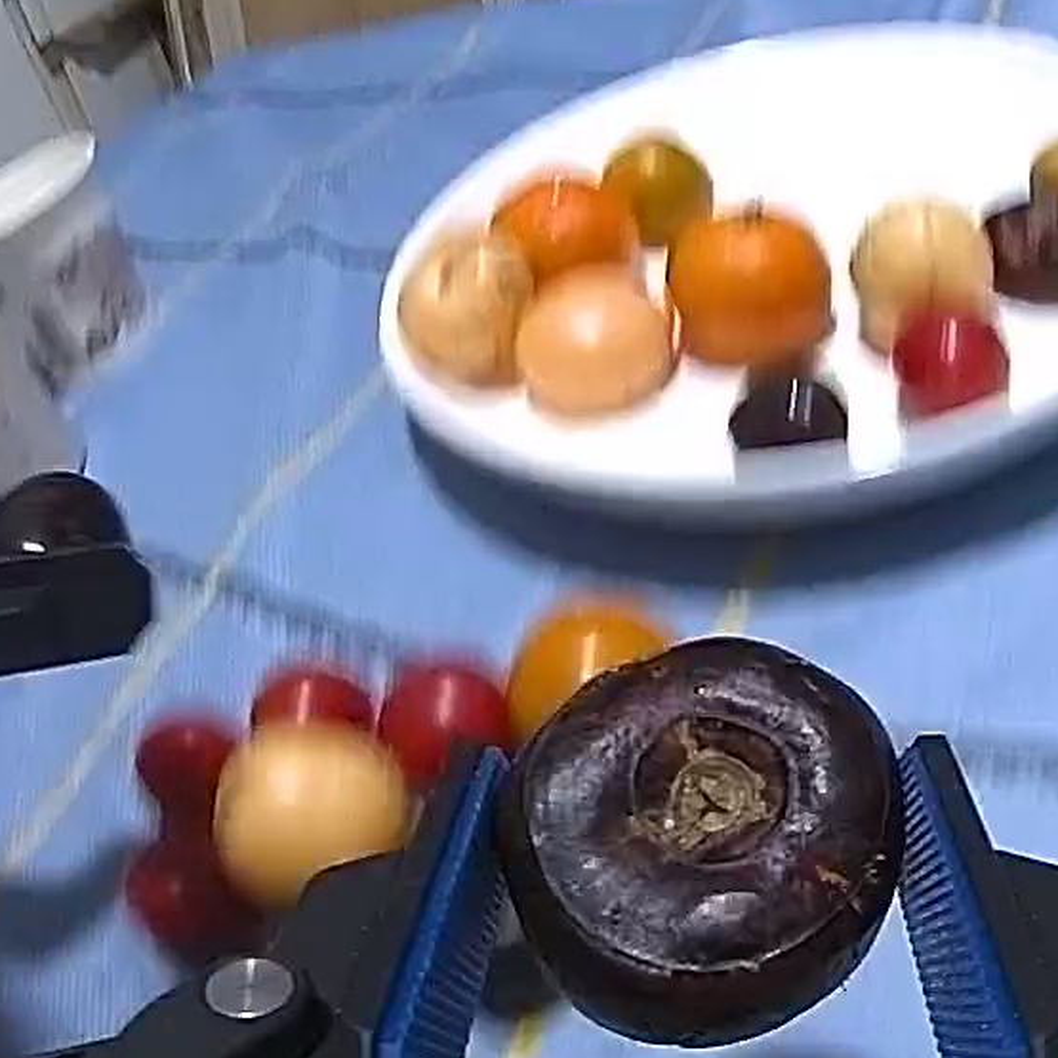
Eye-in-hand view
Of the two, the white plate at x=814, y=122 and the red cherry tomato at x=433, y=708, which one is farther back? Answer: white plate
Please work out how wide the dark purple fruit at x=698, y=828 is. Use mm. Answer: 39
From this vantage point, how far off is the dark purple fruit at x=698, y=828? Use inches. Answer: 4.3
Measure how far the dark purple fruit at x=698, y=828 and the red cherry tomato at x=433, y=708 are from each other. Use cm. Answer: 13.9
